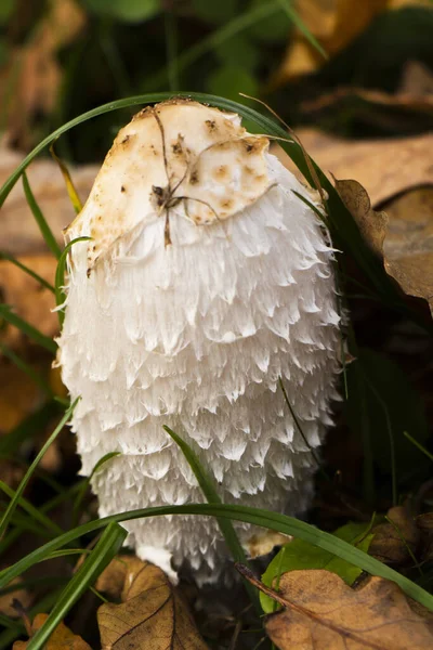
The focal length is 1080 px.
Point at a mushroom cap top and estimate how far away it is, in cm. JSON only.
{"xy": [173, 172], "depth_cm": 22.0}
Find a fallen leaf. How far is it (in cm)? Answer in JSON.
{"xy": [316, 559], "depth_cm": 23.9}
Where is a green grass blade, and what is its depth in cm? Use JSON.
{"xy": [214, 499], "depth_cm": 23.7}
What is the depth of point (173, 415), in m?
0.231
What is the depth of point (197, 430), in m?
0.232
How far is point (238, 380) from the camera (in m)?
0.227
